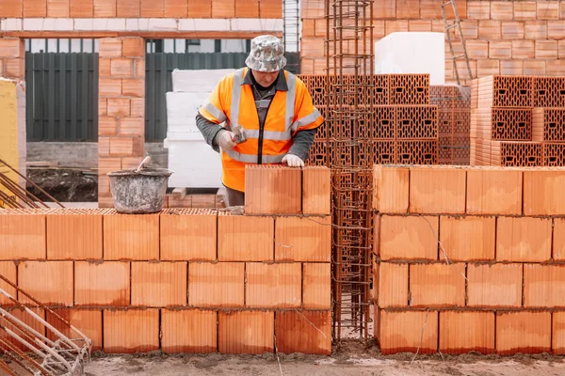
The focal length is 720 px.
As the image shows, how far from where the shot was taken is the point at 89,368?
4656 mm

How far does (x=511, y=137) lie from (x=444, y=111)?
4.35ft

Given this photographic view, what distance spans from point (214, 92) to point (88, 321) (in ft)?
6.32

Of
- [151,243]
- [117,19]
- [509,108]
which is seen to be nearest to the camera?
[151,243]

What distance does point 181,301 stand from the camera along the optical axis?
4945 millimetres

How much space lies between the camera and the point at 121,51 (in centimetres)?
1121

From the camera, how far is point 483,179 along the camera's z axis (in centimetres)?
492

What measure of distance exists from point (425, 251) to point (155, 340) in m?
1.95

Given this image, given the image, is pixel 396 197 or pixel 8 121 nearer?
pixel 396 197

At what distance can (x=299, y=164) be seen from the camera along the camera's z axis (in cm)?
503

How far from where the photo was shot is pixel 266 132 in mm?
5484

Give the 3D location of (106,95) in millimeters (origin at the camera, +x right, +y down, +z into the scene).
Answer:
(-2734, -1444, 11234)

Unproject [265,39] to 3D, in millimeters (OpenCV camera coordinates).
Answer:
(-127, -1079, 5250)

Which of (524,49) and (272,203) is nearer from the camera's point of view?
(272,203)

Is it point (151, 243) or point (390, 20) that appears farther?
point (390, 20)

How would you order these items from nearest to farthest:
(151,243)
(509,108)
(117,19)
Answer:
(151,243), (509,108), (117,19)

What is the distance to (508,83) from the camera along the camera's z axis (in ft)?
27.9

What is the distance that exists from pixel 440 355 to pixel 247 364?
1.35m

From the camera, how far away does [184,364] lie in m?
4.77

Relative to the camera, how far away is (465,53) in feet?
35.5

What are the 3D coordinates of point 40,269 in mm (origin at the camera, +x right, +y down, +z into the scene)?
(-1646, 553, 4898)

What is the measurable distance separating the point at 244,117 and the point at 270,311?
1490 mm

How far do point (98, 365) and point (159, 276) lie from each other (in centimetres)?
70
